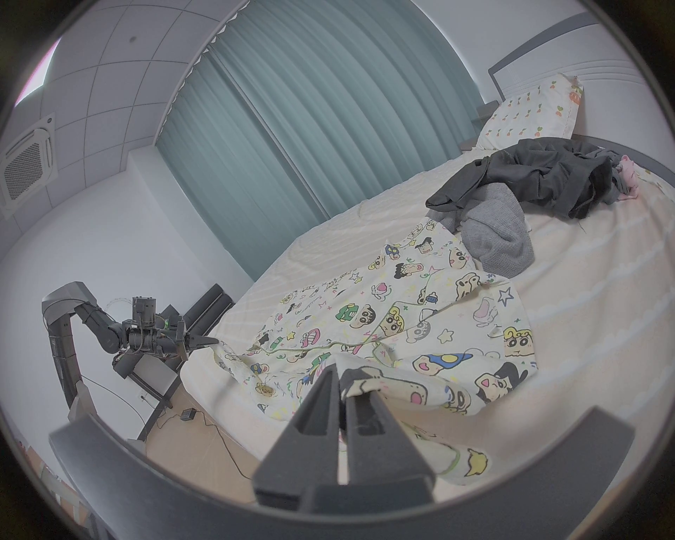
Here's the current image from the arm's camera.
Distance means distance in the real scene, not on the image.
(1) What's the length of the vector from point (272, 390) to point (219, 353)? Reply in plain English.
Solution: The straight-line distance between point (272, 390) and point (219, 353) is 0.6 ft.
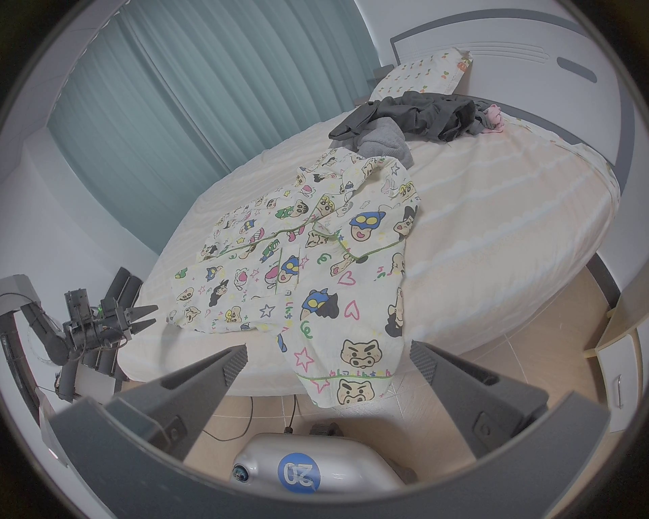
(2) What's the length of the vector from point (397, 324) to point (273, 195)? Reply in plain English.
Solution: The straight-line distance between point (397, 324) and point (273, 195) is 1.5 ft.
